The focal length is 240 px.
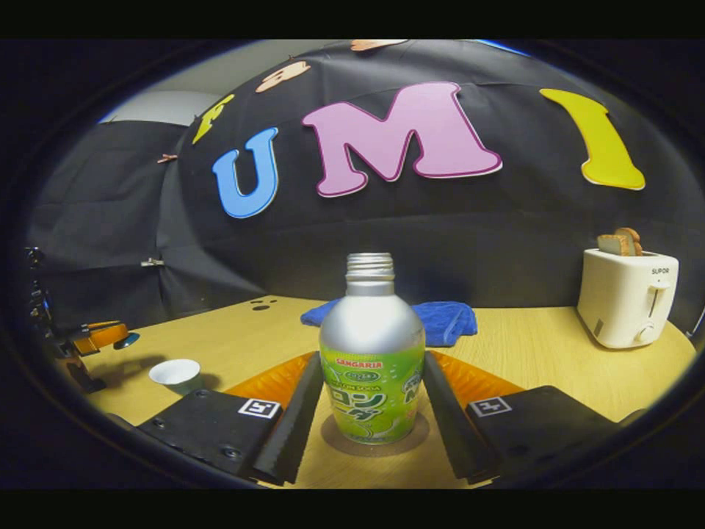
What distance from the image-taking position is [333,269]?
0.577m

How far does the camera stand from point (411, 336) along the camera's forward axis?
0.123m

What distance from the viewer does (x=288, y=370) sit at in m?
0.126

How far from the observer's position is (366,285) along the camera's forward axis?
0.131 metres

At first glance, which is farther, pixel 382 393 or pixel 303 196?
pixel 303 196

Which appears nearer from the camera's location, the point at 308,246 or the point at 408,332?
the point at 408,332

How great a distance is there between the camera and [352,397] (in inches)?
4.81

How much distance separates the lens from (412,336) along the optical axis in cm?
12.3

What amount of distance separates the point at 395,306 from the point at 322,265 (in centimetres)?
46.8

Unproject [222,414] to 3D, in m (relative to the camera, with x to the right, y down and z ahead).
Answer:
(-0.056, 0.069, 0.066)

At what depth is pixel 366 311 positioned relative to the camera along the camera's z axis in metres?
0.126

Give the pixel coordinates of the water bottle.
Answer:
[371,353]

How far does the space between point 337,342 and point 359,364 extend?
18 millimetres

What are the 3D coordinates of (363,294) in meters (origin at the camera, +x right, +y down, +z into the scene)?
(0.006, 0.020, 0.132)

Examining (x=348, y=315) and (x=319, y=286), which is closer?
(x=348, y=315)

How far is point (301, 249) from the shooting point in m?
0.590

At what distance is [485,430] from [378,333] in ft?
0.253

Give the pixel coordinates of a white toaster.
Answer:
(626, 297)

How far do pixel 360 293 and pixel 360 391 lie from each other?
0.221 ft
